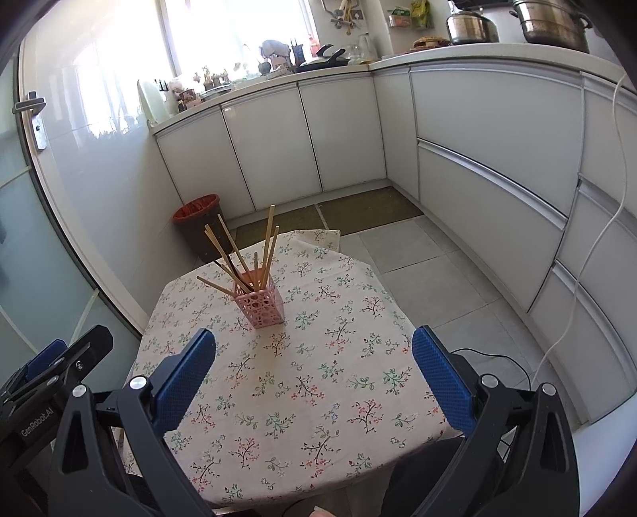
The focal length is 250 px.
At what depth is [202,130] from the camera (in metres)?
1.037

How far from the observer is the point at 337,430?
0.304 meters

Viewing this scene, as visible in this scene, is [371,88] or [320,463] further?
[371,88]

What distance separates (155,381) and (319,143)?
132.6 centimetres

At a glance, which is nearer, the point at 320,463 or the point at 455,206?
the point at 320,463

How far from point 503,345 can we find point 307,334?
1.974ft

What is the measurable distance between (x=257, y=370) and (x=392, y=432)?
26.2cm

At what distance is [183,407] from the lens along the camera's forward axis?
0.237ft

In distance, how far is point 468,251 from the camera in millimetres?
844

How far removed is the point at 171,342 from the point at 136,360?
12.5 cm

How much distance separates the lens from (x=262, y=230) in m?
1.352

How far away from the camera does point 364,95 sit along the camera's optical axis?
3.478ft

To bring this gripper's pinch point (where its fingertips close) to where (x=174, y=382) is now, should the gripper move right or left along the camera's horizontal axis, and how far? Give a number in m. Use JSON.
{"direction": "left", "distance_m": 0.051}

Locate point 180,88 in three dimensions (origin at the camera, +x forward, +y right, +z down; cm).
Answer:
(121.9, -95.5, -124.3)

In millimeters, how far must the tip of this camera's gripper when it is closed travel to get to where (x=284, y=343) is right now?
351

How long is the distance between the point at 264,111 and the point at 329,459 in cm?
133.1

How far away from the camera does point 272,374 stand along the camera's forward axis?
0.405 m

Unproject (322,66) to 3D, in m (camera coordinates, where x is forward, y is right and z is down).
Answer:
(1.018, 0.043, -1.070)

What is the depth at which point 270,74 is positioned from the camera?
4.226 ft

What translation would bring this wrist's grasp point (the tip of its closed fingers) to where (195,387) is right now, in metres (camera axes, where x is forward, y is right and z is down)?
(-0.046, -0.050, 0.015)

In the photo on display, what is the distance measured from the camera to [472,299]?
0.710 meters

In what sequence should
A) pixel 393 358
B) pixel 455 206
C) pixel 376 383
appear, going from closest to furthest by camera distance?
pixel 376 383, pixel 393 358, pixel 455 206

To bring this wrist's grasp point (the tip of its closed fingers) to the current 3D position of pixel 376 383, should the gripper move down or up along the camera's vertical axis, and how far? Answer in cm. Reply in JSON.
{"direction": "down", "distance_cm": 15.8}

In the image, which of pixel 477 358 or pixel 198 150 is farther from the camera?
pixel 198 150

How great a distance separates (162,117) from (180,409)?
1.546 metres

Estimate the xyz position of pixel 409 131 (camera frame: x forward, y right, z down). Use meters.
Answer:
(0.915, 0.422, -0.579)

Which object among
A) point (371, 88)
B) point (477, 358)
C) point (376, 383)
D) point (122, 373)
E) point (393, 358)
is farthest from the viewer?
point (371, 88)
